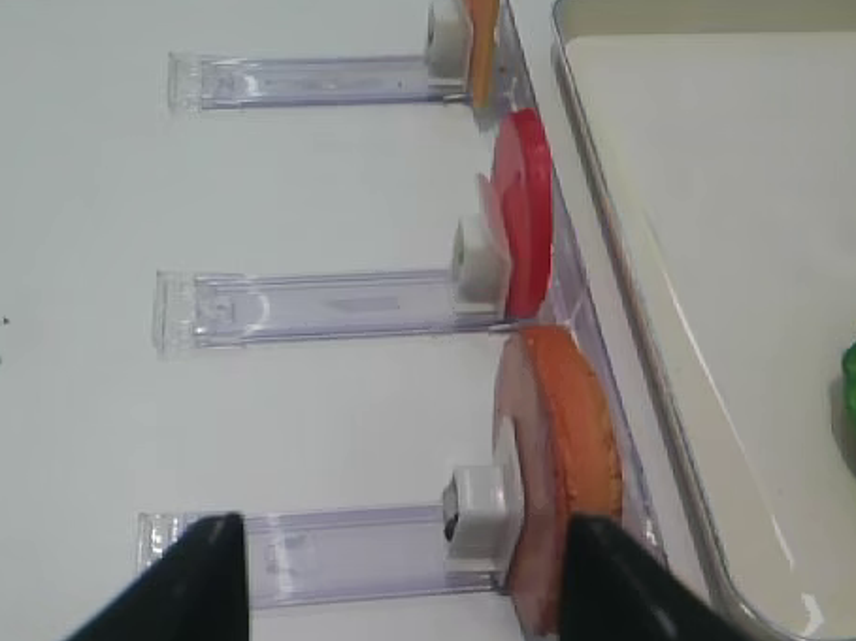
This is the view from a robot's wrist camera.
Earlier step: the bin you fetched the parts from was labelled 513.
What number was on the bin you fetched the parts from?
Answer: It was labelled 513.
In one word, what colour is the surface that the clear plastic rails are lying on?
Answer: White
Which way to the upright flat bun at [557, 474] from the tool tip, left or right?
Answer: right
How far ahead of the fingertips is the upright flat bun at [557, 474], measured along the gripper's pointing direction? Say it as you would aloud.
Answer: one hundred twenty-seven millimetres
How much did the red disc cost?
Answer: I can't tell its price from the photo.
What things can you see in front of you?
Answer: Clear plastic rails with white blocks, red and orange disc-like pieces, a pale tray, and part of a green object.
